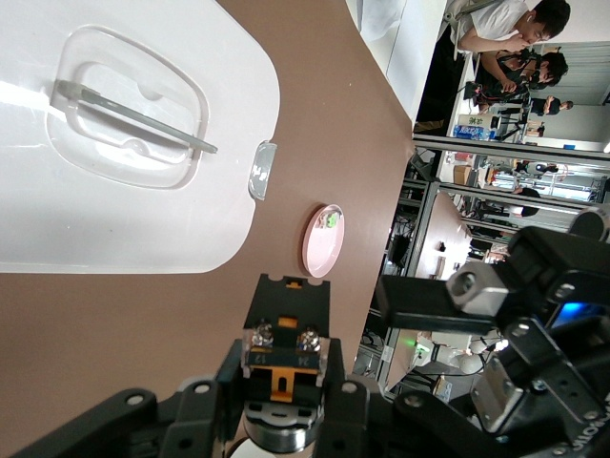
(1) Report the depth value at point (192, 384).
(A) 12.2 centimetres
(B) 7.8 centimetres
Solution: A
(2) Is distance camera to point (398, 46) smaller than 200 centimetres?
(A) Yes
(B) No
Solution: A
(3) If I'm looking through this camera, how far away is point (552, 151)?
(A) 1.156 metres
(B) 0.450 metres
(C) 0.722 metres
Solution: A
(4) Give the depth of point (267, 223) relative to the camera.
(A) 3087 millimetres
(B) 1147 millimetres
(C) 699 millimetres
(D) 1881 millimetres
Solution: C
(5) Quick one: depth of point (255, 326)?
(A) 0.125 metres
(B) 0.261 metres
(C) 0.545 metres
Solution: A
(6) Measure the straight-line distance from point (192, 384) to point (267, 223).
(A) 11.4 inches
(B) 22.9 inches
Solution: B
